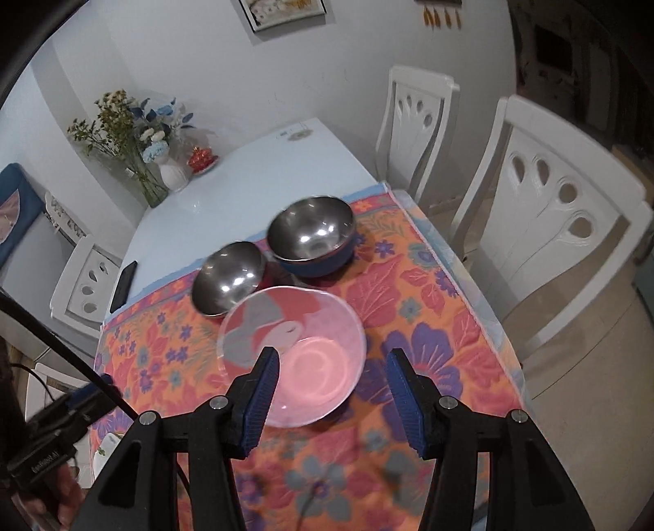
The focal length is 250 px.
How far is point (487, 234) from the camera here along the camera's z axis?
0.474 metres

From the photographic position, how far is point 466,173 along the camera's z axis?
114.3 cm

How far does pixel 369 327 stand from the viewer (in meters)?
0.283

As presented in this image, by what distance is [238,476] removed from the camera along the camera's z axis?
220mm

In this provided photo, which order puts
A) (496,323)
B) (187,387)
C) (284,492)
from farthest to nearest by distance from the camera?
(187,387)
(496,323)
(284,492)

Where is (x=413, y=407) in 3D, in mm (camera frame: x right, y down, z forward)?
(29, 41, 77)

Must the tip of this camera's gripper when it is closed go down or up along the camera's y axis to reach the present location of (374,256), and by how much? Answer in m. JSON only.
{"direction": "up", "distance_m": 0.082}

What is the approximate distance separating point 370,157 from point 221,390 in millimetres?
1053

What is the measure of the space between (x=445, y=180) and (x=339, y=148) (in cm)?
87.0

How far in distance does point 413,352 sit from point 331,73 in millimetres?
958

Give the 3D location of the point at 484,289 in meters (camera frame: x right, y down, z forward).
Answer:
(0.371, -0.001, 0.521)

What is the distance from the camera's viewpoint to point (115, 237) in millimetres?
700

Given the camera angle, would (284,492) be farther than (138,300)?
No

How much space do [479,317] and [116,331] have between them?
699 mm

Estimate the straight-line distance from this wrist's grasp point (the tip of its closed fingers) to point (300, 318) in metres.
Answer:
0.156

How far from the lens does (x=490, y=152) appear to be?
0.397 metres

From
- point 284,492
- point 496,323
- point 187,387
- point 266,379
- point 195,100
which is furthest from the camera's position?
point 195,100

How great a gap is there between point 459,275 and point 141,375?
53.3cm

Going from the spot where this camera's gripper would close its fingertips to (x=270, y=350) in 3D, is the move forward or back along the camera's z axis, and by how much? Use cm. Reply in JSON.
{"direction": "back", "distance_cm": 1.8}

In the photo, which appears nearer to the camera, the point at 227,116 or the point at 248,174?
the point at 248,174

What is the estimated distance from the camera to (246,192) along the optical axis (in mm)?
570

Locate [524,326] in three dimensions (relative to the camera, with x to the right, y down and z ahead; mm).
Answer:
(869, 160, 865)

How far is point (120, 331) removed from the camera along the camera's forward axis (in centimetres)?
42.2

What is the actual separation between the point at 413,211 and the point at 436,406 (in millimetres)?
375

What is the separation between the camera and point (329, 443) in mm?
224

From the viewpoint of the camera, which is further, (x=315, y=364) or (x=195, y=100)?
(x=195, y=100)

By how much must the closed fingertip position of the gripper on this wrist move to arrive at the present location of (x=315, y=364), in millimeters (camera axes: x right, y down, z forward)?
(-17, 48, 147)
